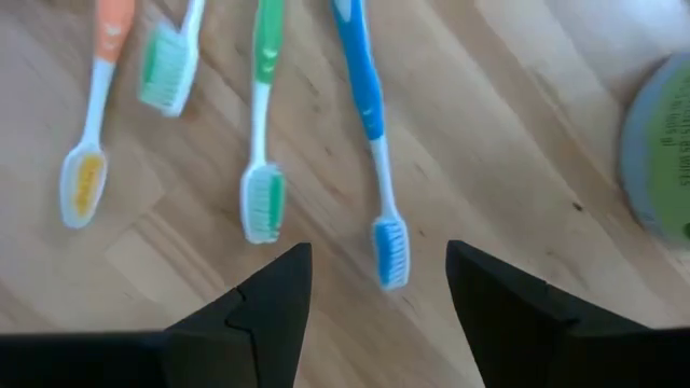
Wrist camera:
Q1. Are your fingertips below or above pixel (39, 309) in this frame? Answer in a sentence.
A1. In the frame, the fingertips are above pixel (39, 309).

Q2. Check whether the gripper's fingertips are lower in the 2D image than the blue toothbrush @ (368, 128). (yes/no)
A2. Yes.

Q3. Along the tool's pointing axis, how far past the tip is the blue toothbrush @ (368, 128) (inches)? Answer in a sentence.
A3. To be level with the blue toothbrush @ (368, 128), the gripper must still advance 1.9 in.

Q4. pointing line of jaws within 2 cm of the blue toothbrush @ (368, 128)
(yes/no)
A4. no

